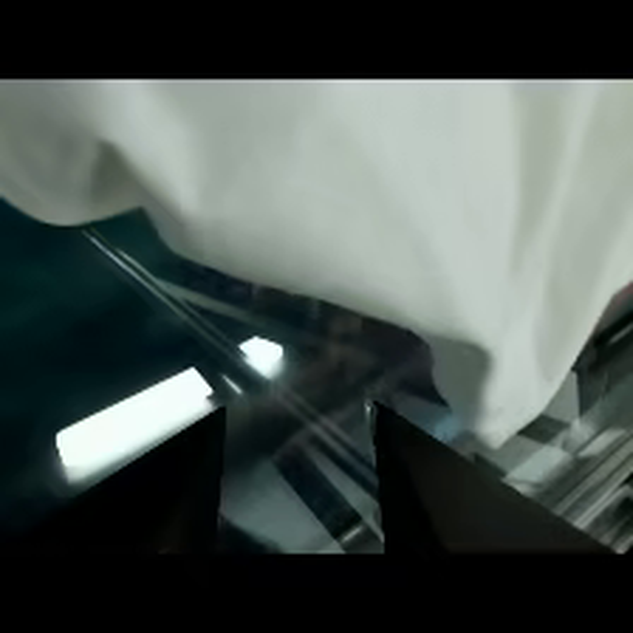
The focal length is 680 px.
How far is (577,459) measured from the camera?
51.2cm

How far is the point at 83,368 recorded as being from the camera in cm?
19.3

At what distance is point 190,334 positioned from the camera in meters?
0.213

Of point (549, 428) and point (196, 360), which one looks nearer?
point (196, 360)

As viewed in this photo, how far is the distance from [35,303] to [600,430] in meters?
0.460

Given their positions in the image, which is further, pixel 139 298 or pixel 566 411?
pixel 566 411

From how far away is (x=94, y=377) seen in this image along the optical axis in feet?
0.647

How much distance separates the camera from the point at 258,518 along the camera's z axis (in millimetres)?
283

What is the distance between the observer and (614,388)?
0.489m

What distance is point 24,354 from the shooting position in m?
0.180

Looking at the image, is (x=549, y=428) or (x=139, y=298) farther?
(x=549, y=428)

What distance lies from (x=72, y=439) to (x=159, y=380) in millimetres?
31

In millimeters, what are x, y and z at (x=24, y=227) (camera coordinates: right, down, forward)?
(-65, -24, 164)

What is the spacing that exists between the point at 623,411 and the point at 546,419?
0.125 metres

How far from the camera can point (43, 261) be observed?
0.561 feet

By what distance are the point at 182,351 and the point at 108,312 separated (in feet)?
0.104

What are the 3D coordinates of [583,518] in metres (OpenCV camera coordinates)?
(0.222, 0.147, 0.522)

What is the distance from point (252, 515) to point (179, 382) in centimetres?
8.7

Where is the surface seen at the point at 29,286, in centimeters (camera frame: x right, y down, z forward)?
(-6.7, -1.0, 17.2)

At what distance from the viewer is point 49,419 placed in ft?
0.638
